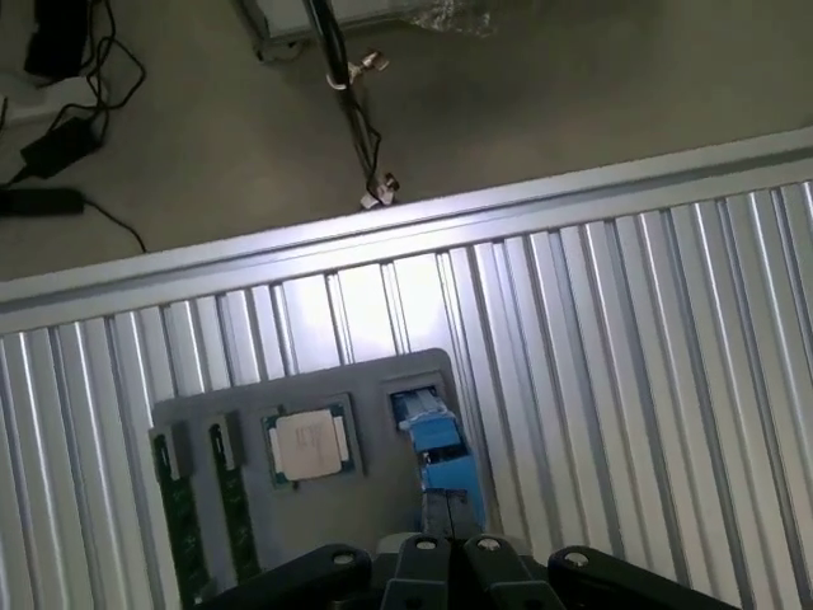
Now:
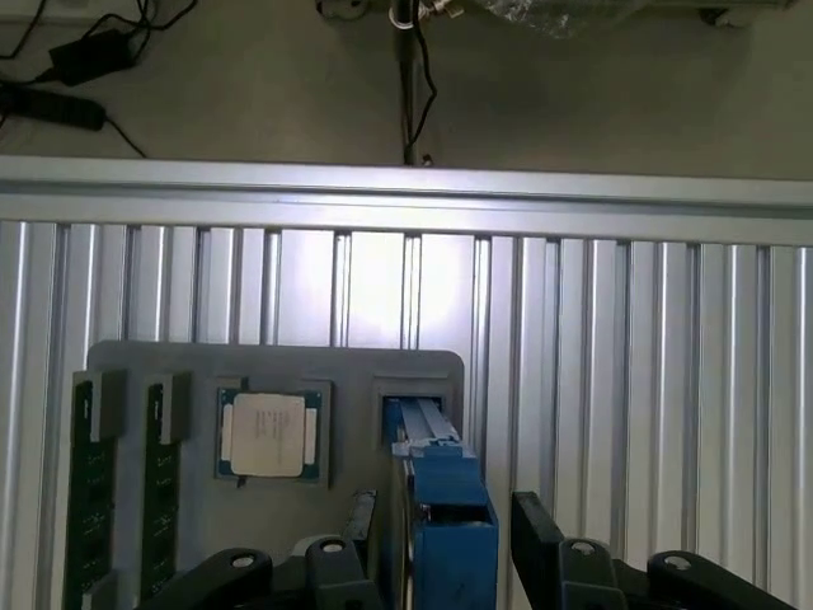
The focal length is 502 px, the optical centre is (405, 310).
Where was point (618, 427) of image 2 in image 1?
[582, 378]
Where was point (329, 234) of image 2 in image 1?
[320, 277]
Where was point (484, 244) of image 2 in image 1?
[445, 257]
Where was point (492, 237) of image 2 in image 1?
[449, 250]
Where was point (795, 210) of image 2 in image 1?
[684, 174]
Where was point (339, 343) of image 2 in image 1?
[348, 361]
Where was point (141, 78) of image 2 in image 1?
[110, 156]
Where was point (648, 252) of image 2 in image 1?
[575, 234]
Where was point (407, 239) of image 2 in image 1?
[382, 267]
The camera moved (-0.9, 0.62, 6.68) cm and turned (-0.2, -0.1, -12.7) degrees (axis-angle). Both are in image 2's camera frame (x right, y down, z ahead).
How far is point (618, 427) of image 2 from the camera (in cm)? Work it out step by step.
In image 1: (582, 378)
Lens distortion: small
Without the rotation = (582, 378) rotated by (0.2, 0.1, 12.7) degrees = (564, 414)
Parallax in x = 564 - 618 = -54 px
Pixels from centre = 564 - 405 = 159 px
Depth = (focal length × move right - pixels from centre × move ahead) / parallax = (502 × (-0.9) - 159 × 6.68) / (-54) = (-451.8 - 1062.12) / (-54) = -1513.92 / (-54) = 28.0 cm
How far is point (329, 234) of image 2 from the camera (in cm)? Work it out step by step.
In image 1: (320, 277)
Lens distortion: small
Without the rotation = (320, 277) rotated by (0.2, 0.1, 12.7) degrees = (330, 257)
Parallax in y = 257 - 234 = 23 px
Pixels from centre = 257 - 310 = -53 px
Depth = (focal length × move down - pixels from centre × move ahead) / parallax = (502 × 0.62 - (-53) × 6.68) / 23 = (311.24 - (-354.04)) / 23 = 665.28 / 23 = 28.9 cm
